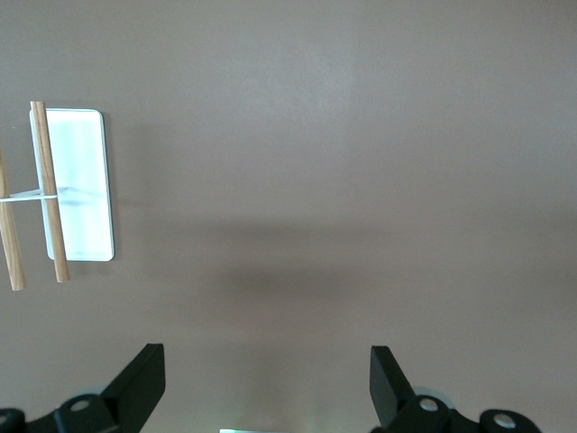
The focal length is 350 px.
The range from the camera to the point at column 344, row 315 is 0.597 meters.
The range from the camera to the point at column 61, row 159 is 0.542 meters.
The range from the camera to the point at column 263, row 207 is 0.558 meters.
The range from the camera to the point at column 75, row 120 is 0.529 meters.
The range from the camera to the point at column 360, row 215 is 0.560 meters.
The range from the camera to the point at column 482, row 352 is 0.611 meters.
